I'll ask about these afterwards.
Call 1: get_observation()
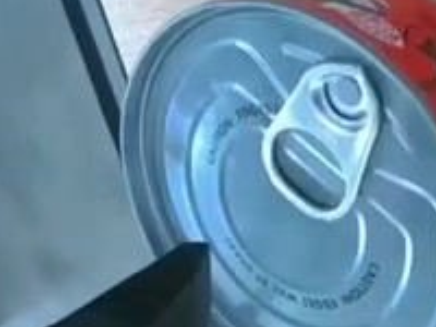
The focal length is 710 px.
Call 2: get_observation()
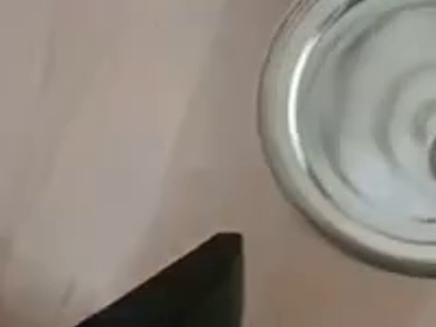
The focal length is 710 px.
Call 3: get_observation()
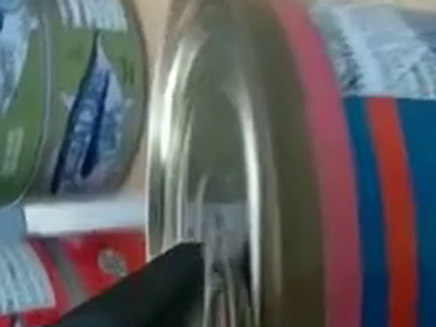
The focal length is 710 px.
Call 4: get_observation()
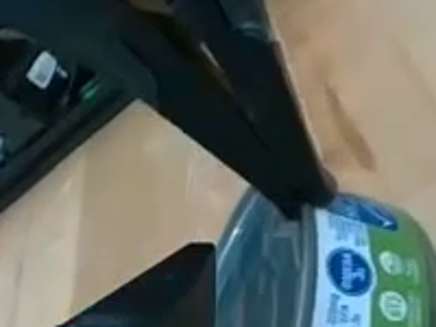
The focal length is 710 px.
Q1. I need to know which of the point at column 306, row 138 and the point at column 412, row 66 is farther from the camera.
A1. The point at column 412, row 66.

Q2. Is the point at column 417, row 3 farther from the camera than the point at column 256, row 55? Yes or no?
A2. Yes.

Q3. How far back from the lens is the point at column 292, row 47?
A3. ~33 centimeters.

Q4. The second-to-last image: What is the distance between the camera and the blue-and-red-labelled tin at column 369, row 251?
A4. ~8 centimeters.

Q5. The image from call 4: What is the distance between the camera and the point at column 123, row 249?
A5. ~33 centimeters.

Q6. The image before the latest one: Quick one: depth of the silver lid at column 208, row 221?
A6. ~11 centimeters.

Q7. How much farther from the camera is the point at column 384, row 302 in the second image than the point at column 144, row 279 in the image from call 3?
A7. 15 centimeters.

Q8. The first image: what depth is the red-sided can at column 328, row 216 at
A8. ~13 centimeters.

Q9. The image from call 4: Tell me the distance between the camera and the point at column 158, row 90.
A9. ~14 centimeters.

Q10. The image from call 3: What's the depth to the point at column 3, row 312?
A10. ~19 centimeters.

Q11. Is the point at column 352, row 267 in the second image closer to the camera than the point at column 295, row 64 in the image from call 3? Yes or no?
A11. No.

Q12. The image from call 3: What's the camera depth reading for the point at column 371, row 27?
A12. ~10 centimeters.

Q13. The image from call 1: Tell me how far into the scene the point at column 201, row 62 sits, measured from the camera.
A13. ~14 centimeters.

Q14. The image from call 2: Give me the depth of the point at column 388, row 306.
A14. ~24 centimeters.

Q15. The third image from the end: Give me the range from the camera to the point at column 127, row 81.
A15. ~23 centimeters.

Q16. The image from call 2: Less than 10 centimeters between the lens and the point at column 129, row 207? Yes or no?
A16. No.

